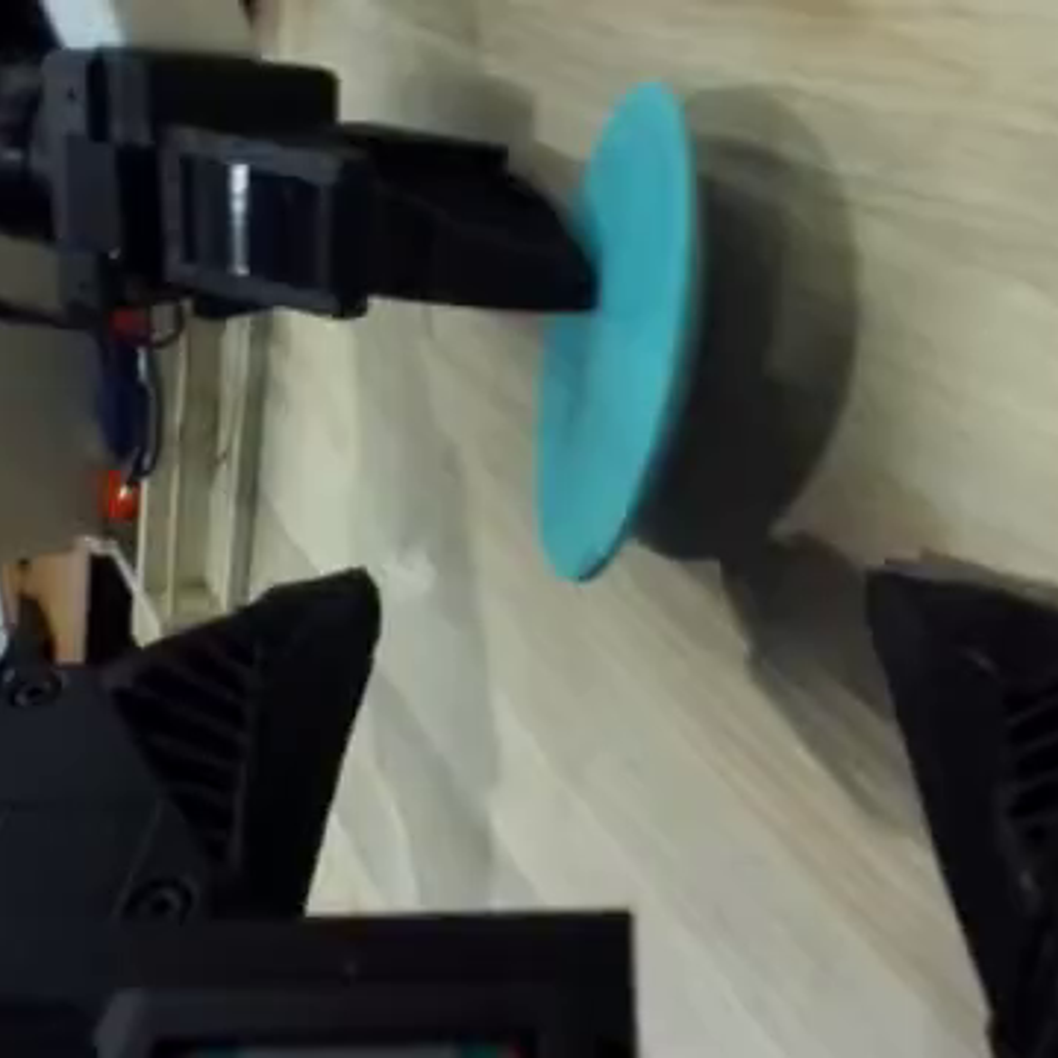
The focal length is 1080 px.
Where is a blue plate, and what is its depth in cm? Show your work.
Pixel: (618, 351)
Edges: (570, 578), (676, 99)
Apparent size = sqrt((676 - 570)^2 + (578 - 99)^2) = 491 px
Actual size ≈ 10.6 cm
Distance from the camera = focal length * actual size / apparent size = 1080 * 10.6 / 491 = 23.3 cm
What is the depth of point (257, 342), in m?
0.50
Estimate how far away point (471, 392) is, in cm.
35.4
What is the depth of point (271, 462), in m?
0.51
